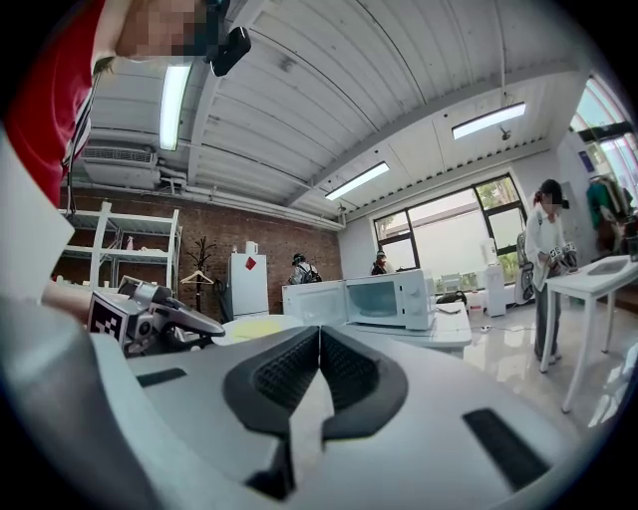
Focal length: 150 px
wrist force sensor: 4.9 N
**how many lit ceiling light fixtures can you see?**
three

**what's the real distance the microwave located at [384, 299] to the point at [287, 136]
Round it.**
2.1 m

**If you stretched a string from the point at [205, 149] straight to the point at [332, 267], how long would it be? Round it.**
3.6 m

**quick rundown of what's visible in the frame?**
Gripper jaws, an open white microwave, a white fridge, metal shelving, a coat stand, windows, ceiling lights, a white table and a few people.

**Estimate how far from the lens the microwave located at [384, 299] is. Round it.**
0.9 m

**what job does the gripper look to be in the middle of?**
probably handling something at the microwave

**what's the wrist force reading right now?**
4.9 N

